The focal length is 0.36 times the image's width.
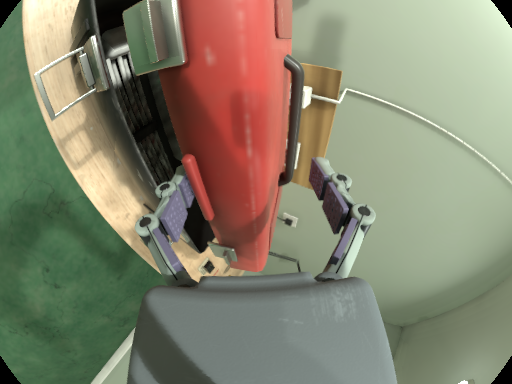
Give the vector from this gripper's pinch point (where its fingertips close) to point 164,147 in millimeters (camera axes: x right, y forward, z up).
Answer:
(-160, 151, 66)

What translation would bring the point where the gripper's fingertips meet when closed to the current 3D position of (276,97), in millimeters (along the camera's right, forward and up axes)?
(17, -22, 55)

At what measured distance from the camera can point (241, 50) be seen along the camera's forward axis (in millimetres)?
62

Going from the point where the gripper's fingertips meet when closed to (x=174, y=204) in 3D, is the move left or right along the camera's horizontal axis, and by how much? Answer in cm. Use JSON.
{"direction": "left", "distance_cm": 4.7}

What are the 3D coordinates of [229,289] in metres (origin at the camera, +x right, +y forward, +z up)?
(-0.008, 0.050, -0.030)

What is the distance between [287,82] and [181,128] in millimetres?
151

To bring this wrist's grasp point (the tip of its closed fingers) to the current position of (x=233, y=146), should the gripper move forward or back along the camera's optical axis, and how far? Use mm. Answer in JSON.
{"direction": "back", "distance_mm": 38}

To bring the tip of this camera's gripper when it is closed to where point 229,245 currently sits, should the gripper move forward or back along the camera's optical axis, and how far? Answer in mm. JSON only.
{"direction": "forward", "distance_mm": 67}

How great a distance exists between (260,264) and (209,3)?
27.1 centimetres

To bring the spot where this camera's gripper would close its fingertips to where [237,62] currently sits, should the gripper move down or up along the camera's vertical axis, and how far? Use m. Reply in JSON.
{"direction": "up", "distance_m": 0.044}

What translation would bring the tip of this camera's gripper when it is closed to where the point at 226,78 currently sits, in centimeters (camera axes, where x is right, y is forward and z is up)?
(-1.1, -6.8, 3.9)

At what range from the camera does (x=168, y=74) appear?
72 millimetres

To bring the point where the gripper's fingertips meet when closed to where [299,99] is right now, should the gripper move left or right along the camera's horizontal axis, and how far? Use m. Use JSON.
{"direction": "right", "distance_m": 0.044}

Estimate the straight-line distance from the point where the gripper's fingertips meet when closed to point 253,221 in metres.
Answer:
0.04

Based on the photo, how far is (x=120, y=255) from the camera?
104.2 cm

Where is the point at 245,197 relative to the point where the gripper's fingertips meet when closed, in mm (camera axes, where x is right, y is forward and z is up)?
(-5, -6, -16)

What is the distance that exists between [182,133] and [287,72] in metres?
0.15

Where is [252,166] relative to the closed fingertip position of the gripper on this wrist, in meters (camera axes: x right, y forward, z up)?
(0.000, -0.027, 0.003)

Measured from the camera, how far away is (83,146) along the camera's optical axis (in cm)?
16.0

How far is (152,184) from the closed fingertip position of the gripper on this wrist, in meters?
0.11
